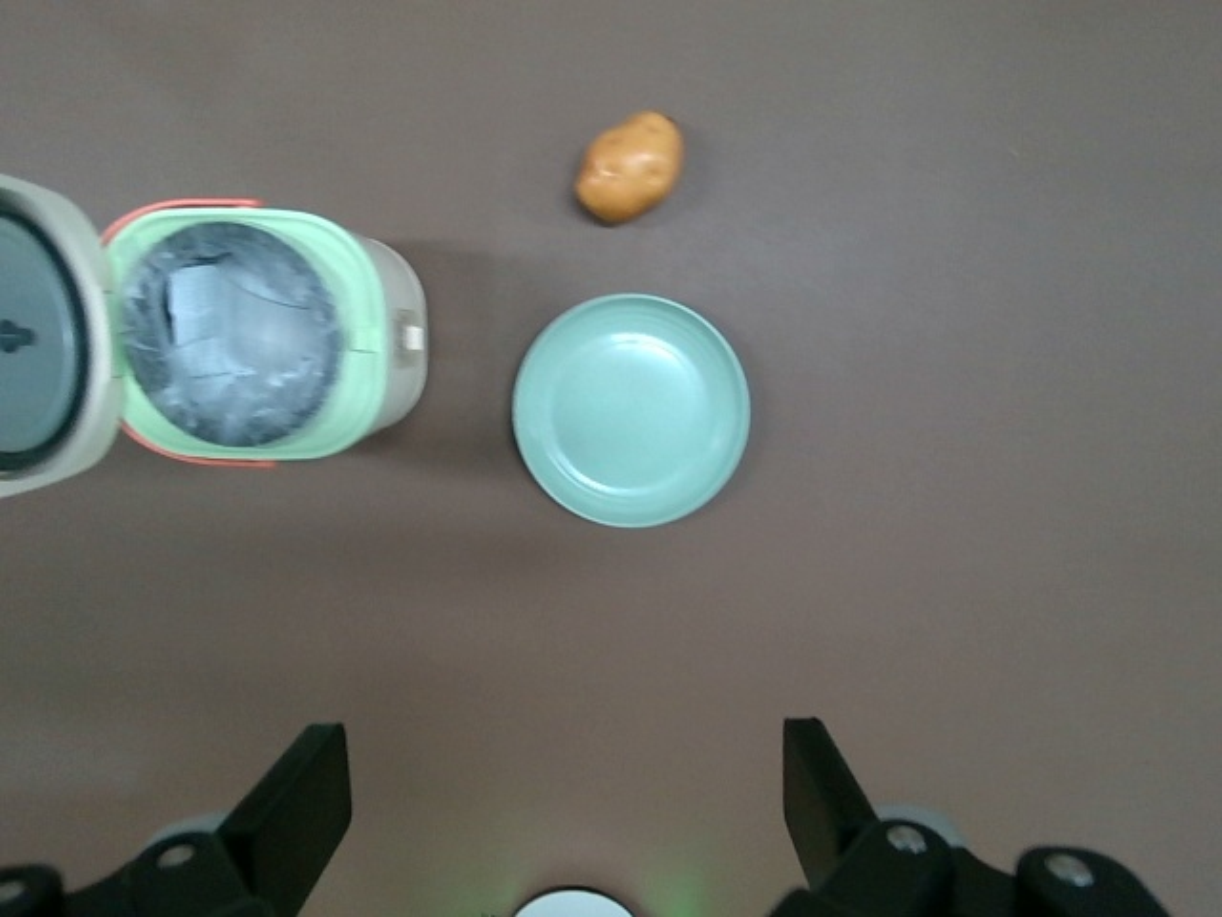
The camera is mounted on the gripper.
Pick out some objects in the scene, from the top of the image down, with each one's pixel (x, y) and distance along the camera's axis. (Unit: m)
brown potato: [634, 165], 0.559 m
green and white container: [241, 333], 0.454 m
turquoise plate: [631, 409], 0.640 m

